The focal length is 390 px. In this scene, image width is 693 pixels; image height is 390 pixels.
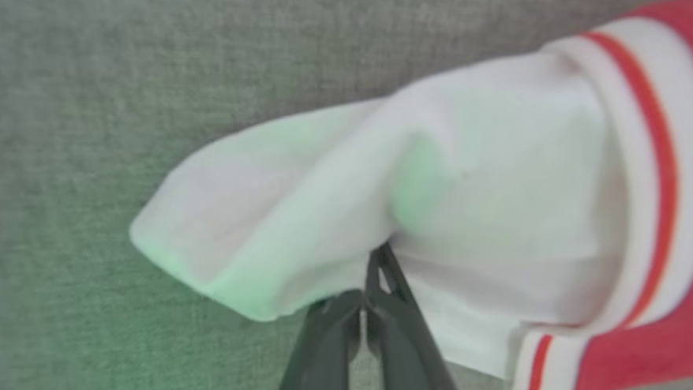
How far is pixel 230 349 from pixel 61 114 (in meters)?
0.07

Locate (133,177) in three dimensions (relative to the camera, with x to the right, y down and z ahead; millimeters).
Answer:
(-47, -4, 87)

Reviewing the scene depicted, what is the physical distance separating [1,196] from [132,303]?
0.04m

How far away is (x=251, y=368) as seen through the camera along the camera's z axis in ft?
0.35

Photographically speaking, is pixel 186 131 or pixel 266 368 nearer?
pixel 186 131

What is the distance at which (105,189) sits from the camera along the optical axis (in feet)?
0.28

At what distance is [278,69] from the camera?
8.6 centimetres

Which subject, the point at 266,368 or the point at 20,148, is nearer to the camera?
the point at 20,148

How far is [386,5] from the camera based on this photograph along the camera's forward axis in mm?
86

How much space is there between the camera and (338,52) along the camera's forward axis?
0.09 meters

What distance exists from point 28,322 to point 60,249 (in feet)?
0.07

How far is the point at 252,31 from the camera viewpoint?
83mm

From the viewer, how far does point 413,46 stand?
0.293ft

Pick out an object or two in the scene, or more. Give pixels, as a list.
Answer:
- white cloth [492,180]

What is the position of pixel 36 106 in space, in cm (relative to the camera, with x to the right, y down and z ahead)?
(-6.4, -1.8, 8.0)

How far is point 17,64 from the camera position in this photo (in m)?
0.08

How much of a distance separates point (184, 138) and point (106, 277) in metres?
0.04
